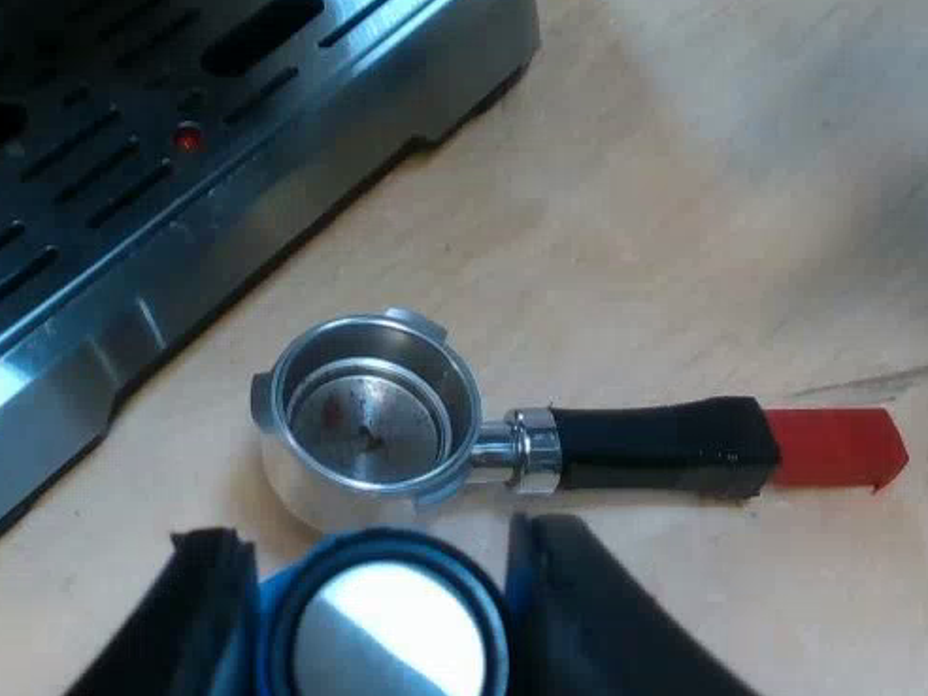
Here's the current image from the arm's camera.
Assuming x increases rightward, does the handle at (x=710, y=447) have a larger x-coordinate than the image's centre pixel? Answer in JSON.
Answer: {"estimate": "yes"}
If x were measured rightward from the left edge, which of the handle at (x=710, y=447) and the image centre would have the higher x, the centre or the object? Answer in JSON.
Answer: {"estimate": "the object"}
